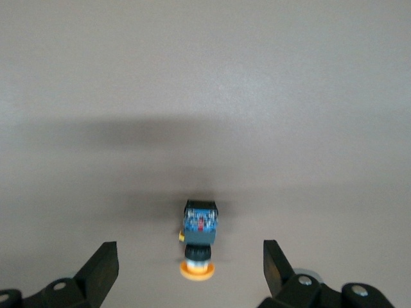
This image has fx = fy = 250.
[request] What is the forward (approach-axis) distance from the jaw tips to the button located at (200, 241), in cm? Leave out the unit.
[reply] 8.4
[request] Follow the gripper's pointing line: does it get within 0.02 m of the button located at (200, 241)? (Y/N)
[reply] N
